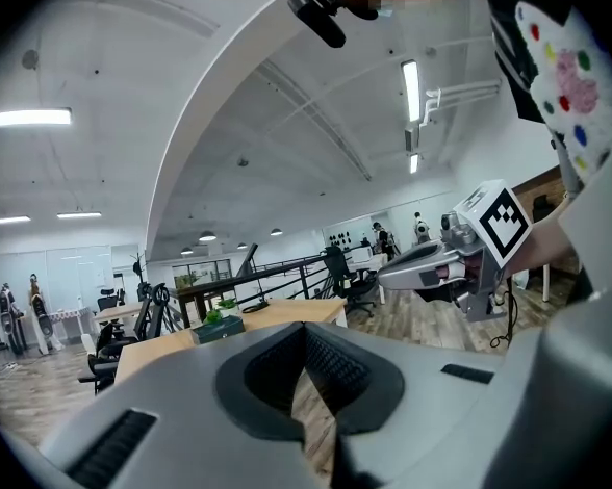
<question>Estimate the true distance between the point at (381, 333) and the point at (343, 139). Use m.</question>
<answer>3.81 m</answer>
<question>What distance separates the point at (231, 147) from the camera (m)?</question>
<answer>2.89 m</answer>
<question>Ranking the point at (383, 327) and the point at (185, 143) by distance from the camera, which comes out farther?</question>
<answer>The point at (383, 327)</answer>
